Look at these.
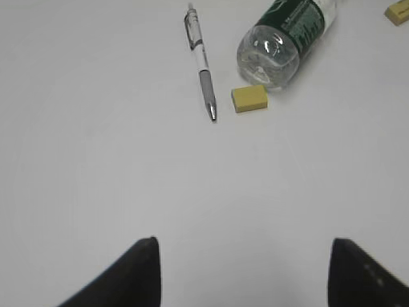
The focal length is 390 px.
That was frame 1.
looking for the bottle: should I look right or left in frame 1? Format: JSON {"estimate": "right"}
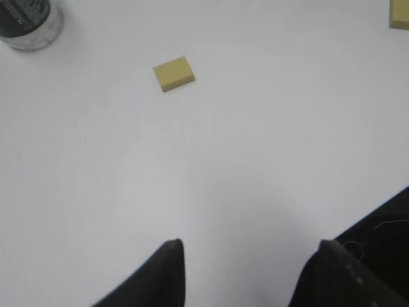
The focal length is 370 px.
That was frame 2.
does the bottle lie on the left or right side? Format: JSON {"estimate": "left"}
